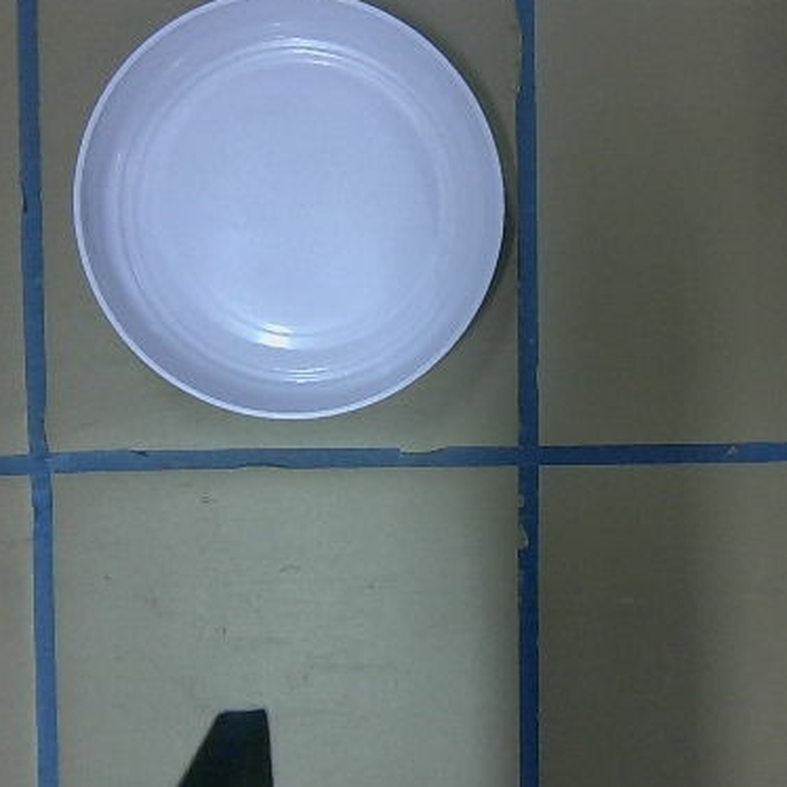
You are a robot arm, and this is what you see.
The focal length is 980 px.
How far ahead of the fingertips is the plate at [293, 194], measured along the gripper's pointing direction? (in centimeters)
33.0

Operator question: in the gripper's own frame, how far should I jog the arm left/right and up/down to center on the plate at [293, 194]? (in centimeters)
11.0 left, 11.0 up

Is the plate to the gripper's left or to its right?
left

